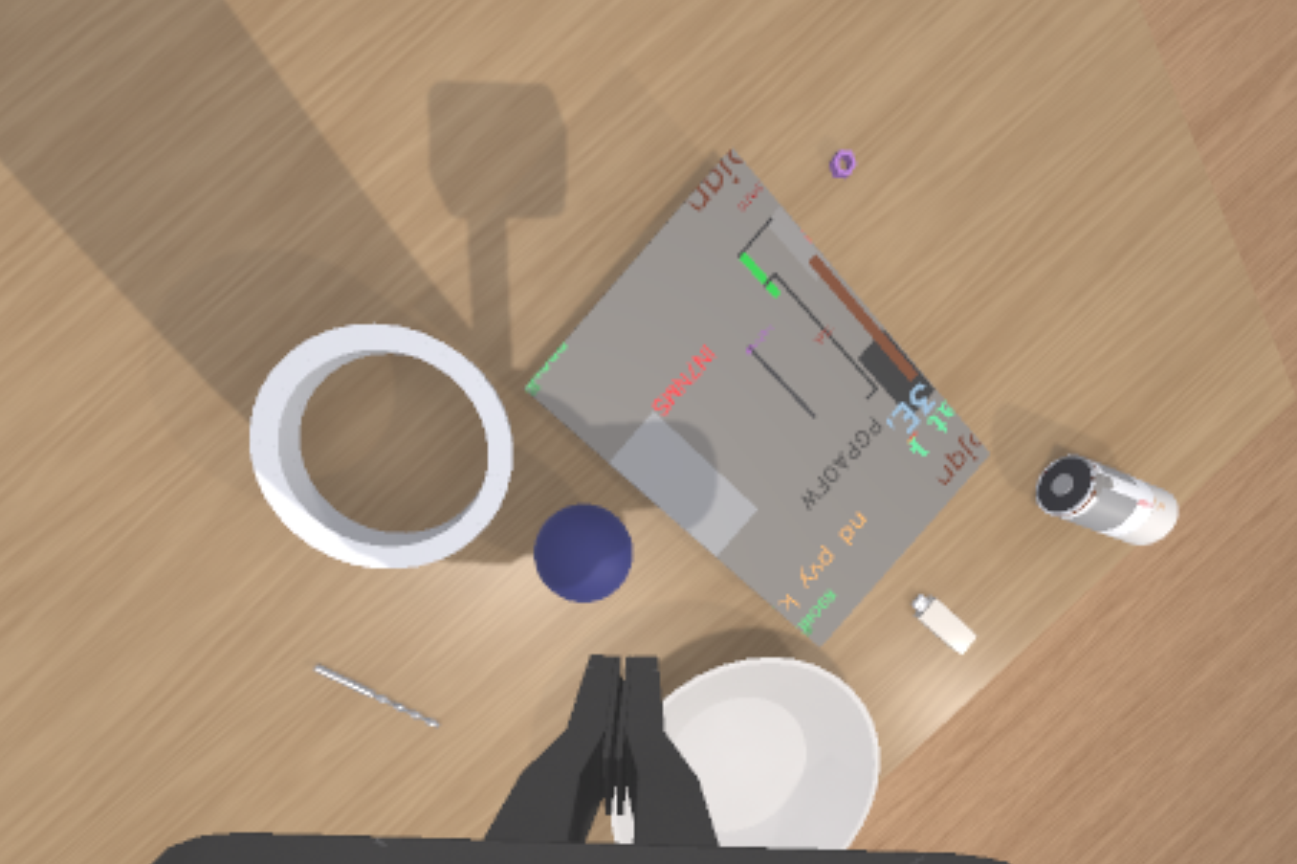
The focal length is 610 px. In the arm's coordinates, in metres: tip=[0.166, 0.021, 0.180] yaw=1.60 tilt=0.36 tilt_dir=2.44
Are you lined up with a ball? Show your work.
Ball: pixel (583, 552)
Where the gripper would land: (580, 564)
Offset right in the picture ≈ 0.001 m
Offset up in the picture ≈ 0.005 m
Picture right, in the arm's axes = (cos(yaw), sin(yaw)) = (cos(1.60), sin(1.60)) = (-0.029, 1.000)
Picture up, in the arm's axes = (-sin(yaw), cos(yaw)) = (-1.000, -0.029)
Move = offset right · picture right + offset up · picture up = 0.001 · (-0.029, 1.000) + 0.005 · (-1.000, -0.029) = (-0.005, 0.001) m
Target = tip + move = (0.166, 0.021) + (-0.005, 0.001) = (0.161, 0.022) m
Length of the move = √((-0.005)² + 0.001²) = 0.005 m
Lined up (within 0.02 m)? 0.005 < 0.02, so yes
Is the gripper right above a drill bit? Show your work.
Drill bit: pixel (368, 693)
Where the gripper would land: (580, 564)
Offset right in the picture ≈ -0.092 m
Offset up in the picture ≈ -0.067 m
Picture right, in the arm's axes = (cos(yaw), sin(yaw)) = (cos(1.60), sin(1.60)) = (-0.029, 1.000)
Picture up, in the arm's axes = (-sin(yaw), cos(yaw)) = (-1.000, -0.029)
Move = offset right · picture right + offset up · picture up = -0.092 · (-0.029, 1.000) + (-0.067) · (-1.000, -0.029) = (0.070, -0.090) m
Target = tip + move = (0.166, 0.021) + (0.070, -0.090) = (0.236, -0.069) m
Length of the move = √(0.070² + (-0.090)²) = 0.114 m
Lined up (within 0.02 m)? 0.114 ≥ 0.02, so no
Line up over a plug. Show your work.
Plug: pixel (942, 624)
Where the gripper would land: (580, 564)
Offset right in the picture ≈ 0.202 m
Offset up in the picture ≈ -0.054 m
Picture right, in the arm's axes = (cos(yaw), sin(yaw)) = (cos(1.60), sin(1.60)) = (-0.029, 1.000)
Picture up, in the arm's axes = (-sin(yaw), cos(yaw)) = (-1.000, -0.029)
Move = offset right · picture right + offset up · picture up = 0.202 · (-0.029, 1.000) + (-0.054) · (-1.000, -0.029) = (0.048, 0.204) m
Target = tip + move = (0.166, 0.021) + (0.048, 0.204) = (0.214, 0.225) m
Length of the move = √(0.048² + 0.204²) = 0.210 m
Lined up already (within 0.02 m)? 0.210 ≥ 0.02, so no
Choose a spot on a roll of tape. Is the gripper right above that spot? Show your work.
Roll of tape: pixel (302, 492)
Where the gripper would land: (580, 564)
Offset right in the picture ≈ -0.106 m
Offset up in the picture ≈ 0.026 m
Picture right, in the arm's axes = (cos(yaw), sin(yaw)) = (cos(1.60), sin(1.60)) = (-0.029, 1.000)
Picture up, in the arm's axes = (-sin(yaw), cos(yaw)) = (-1.000, -0.029)
Move = offset right · picture right + offset up · picture up = -0.106 · (-0.029, 1.000) + 0.026 · (-1.000, -0.029) = (-0.023, -0.107) m
Target = tip + move = (0.166, 0.021) + (-0.023, -0.107) = (0.143, -0.086) m
Length of the move = √((-0.023)² + (-0.107)²) = 0.109 m
Lined up (within 0.02 m)? 0.109 ≥ 0.02, so no
